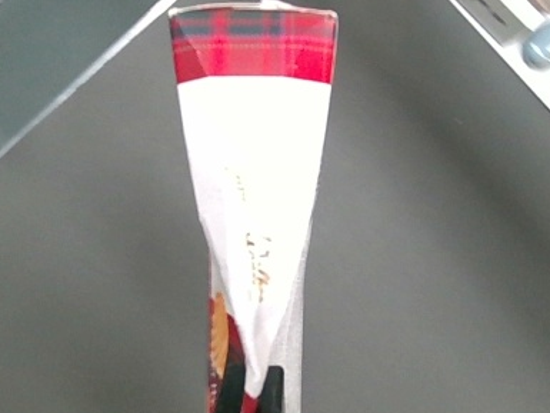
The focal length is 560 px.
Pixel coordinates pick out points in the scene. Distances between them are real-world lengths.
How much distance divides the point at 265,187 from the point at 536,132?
1.971ft

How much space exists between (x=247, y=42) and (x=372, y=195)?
0.50m

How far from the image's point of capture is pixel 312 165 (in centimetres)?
14.1

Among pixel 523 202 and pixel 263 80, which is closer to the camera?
pixel 263 80

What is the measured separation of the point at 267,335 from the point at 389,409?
54.6 cm

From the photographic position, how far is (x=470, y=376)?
2.074ft

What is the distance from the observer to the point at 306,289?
2.045 feet

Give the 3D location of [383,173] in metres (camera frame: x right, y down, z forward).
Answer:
(0.125, -0.038, 0.632)

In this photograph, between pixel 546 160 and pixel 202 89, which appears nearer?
pixel 202 89

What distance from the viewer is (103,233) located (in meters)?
0.61

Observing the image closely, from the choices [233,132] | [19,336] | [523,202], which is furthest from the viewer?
[523,202]

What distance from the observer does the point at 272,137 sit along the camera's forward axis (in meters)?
0.14

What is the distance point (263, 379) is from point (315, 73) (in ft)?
0.26

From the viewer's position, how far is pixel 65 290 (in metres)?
0.61

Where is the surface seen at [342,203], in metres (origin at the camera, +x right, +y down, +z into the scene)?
(0.077, -0.003, 0.628)

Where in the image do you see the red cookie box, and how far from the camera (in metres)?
(253, 163), 0.140 metres

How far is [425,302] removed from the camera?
24.85 inches

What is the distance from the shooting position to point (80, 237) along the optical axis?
0.61 metres
